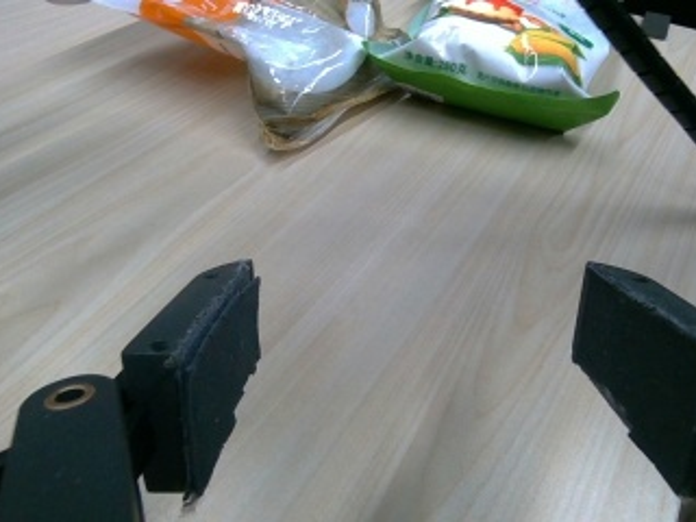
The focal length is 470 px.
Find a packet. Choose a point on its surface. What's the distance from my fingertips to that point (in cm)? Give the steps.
Where the fingertips would meet: at (416, 292), depth ≈ 11.4 cm
Packet: at (503, 57), depth ≈ 25.4 cm
Forward = object depth - fingertip depth = 25.4 - 11.4 = 14.0 cm
Right of the fingertips ≈ 5.9 cm
Down from the fingertips ≈ -11.8 cm
Total distance = √(forward² + right² + down²) = √(14.0² + 5.9² + (-11.8)²) = 19.2 cm
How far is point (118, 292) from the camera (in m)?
0.202
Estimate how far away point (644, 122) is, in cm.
29.3
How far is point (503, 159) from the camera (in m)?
0.265
